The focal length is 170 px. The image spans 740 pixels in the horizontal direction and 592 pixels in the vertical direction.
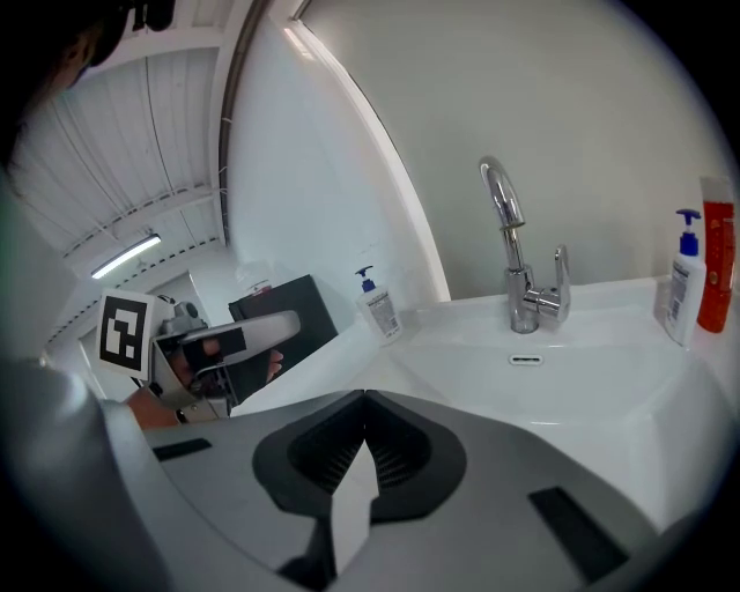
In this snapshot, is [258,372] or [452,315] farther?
[452,315]

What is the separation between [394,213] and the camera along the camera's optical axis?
0.438 m

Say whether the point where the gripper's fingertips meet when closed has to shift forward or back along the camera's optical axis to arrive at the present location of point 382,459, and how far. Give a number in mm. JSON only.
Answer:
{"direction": "back", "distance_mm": 25}

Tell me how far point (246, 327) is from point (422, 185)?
0.546m

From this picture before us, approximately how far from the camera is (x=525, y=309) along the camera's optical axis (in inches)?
8.88

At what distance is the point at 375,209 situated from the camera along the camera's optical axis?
418 mm

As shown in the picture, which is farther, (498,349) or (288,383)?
(288,383)

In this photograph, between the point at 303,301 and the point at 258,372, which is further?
the point at 303,301

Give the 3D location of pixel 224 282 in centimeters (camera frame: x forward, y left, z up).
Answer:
(273.9, 272.4, 34.4)

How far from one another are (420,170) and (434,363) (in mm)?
510

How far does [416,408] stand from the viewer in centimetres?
7.9

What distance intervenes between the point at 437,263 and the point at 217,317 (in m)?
3.718

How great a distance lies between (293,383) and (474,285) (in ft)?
1.939

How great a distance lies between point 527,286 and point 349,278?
51.5 cm

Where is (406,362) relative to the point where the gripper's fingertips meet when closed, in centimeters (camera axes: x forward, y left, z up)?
(24.0, -8.3, -7.4)

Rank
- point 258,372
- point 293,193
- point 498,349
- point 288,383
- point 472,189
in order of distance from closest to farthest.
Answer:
1. point 258,372
2. point 498,349
3. point 472,189
4. point 288,383
5. point 293,193

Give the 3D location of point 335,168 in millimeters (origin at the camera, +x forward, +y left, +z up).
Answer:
(434, 98, 388)

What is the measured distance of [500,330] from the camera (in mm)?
279

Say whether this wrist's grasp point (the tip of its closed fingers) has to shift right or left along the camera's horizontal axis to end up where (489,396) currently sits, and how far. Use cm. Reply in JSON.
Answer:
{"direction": "right", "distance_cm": 16.9}

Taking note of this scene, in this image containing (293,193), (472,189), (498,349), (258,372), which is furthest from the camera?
(293,193)

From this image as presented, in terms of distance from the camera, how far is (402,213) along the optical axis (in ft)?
1.505

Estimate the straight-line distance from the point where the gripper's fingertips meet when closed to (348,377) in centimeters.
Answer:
30.0

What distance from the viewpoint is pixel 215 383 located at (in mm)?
115

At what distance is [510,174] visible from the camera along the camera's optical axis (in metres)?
0.286

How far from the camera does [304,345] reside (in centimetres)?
76.6

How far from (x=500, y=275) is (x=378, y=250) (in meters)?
0.342

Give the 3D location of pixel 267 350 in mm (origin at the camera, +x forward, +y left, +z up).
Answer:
(148, 96, -47)
